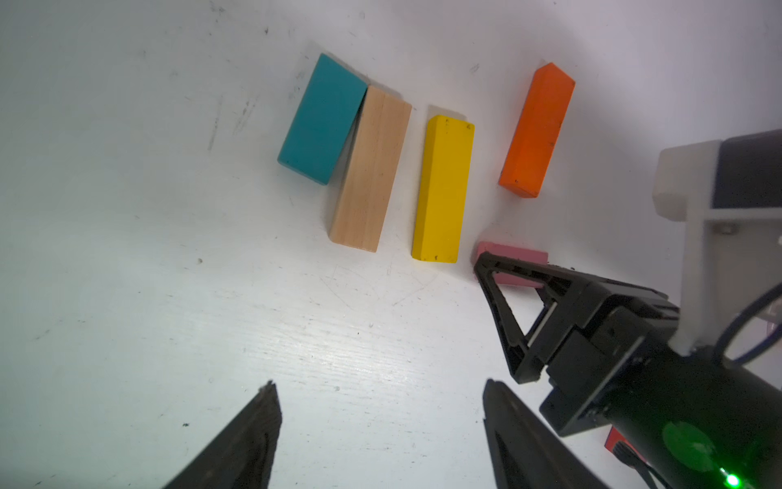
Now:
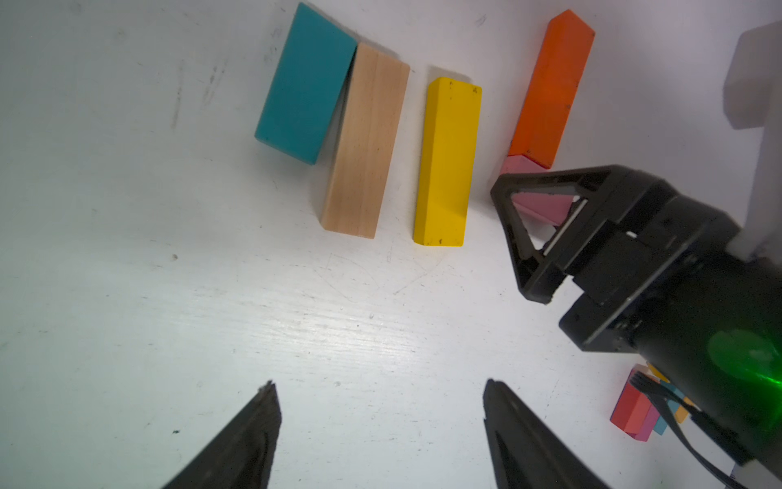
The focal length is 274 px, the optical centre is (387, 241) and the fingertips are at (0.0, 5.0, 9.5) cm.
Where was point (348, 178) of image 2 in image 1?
[355, 198]
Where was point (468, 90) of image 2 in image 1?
[462, 127]
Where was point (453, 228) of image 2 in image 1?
[448, 246]
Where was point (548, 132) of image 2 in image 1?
[534, 165]
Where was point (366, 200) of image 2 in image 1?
[370, 218]
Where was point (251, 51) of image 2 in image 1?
[278, 90]
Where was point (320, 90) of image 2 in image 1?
[334, 123]
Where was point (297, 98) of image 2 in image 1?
[315, 129]
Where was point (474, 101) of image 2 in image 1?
[468, 136]
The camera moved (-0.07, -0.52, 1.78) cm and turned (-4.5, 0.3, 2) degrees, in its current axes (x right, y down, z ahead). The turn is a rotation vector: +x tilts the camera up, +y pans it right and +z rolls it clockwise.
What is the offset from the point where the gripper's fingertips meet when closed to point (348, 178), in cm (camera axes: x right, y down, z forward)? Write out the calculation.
In image 1: (355, 198)
Lens distortion: small
With the camera's turn undone = (355, 198) rotated by (4.5, -0.3, -2) degrees = (351, 177)
Shift in x = 351 − 348 = 3 px, too small to triangulate
Estimated depth ≈ 14.6 cm
Right of the camera ≈ -2.1 cm
Down from the camera ≈ -3.1 cm
Offset = (right, down, depth) − fingertips = (-2.1, -3.1, 14.6) − (0.0, 5.0, 9.5) = (-2.1, -8.1, 5.1) cm
Is that point where the fingertips would close? no
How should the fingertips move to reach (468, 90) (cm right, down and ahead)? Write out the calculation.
In image 1: (462, 127)
Lens distortion: small
With the camera's turn undone = (462, 127) rotated by (4.5, -0.3, -2) degrees = (459, 98)
Shift in x = 459 − 468 = -9 px, too small to triangulate
Estimated depth ≈ 15.5 cm
Right of the camera ≈ 4.6 cm
Down from the camera ≈ -8.0 cm
Offset = (right, down, depth) − fingertips = (4.6, -8.0, 15.5) − (0.0, 5.0, 9.5) = (4.6, -13.0, 6.0) cm
Is that point where the fingertips would close? no
